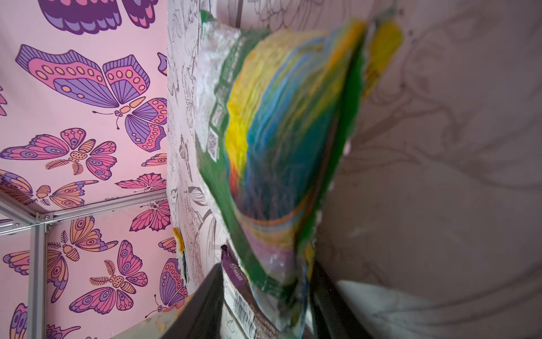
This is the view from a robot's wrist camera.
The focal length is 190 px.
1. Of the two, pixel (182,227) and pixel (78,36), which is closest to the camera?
Pixel (78,36) is closest.
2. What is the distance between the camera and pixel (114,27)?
31.2 centimetres from the camera.
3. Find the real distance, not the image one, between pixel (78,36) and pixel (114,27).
Approximately 5.5 centimetres.
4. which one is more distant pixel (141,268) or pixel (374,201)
I think pixel (141,268).
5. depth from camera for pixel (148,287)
The depth is 68.7 centimetres.
